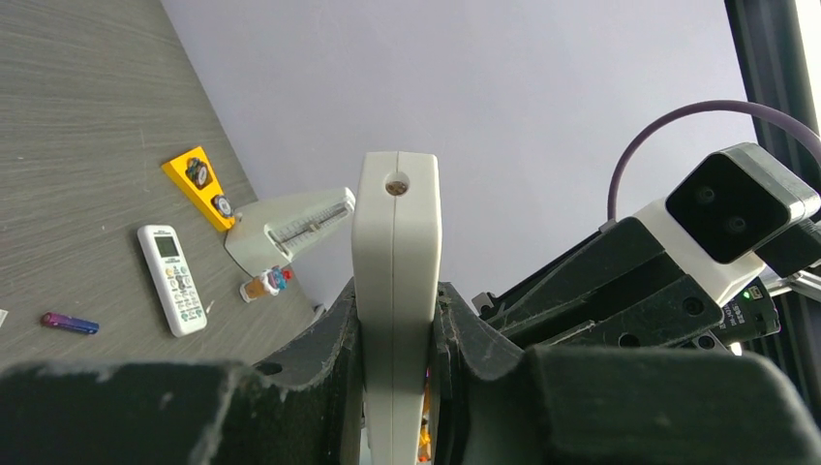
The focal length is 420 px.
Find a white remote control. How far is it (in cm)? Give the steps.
Location: (183, 309)
Opposite edges: (153, 224), (191, 332)
Size in the image = √((191 - 153)² + (332 - 224)²) = 114 px
Physical size ≈ 13.2 cm
Depth = focal length · physical size / size in the image = 420 · 13.2 / 114 = 48.6 cm
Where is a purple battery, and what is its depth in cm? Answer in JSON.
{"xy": [58, 320], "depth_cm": 34.9}
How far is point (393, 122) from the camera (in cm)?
80.5
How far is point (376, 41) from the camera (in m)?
0.773
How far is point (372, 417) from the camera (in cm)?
13.9
